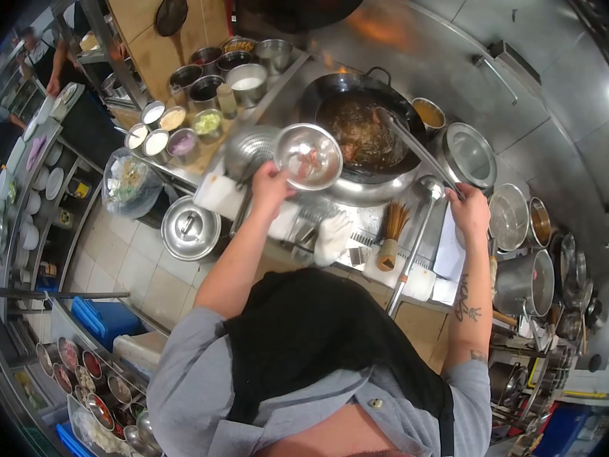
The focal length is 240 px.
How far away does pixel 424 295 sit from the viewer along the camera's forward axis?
2.339 ft

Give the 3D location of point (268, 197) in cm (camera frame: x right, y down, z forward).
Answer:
(-7.1, -6.1, 45.2)

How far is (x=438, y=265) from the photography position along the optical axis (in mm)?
796

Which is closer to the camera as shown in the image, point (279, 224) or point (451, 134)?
point (279, 224)

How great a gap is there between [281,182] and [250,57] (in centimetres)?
74.5

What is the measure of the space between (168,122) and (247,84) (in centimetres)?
36.2

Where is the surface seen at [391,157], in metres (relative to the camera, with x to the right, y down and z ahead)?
(0.280, -0.230, 0.702)

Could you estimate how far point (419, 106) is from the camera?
826 mm

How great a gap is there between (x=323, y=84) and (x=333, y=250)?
56.9 cm

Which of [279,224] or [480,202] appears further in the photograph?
[279,224]

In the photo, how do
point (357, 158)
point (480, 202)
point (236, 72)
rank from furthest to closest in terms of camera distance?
point (236, 72), point (357, 158), point (480, 202)

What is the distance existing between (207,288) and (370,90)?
0.811 m

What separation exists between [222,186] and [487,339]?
79.7cm

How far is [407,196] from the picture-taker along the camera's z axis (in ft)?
2.702

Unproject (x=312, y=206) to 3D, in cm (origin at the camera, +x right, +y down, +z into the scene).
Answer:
(2.9, -7.8, 81.3)

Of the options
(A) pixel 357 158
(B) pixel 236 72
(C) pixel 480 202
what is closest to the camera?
(C) pixel 480 202

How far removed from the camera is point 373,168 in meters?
0.689

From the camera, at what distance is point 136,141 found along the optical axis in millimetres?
687

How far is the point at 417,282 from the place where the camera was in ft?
2.361

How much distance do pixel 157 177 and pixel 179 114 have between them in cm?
40.7

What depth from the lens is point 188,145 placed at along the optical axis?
73.6 cm

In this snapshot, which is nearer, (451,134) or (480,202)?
(480,202)

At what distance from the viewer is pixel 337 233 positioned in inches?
25.79
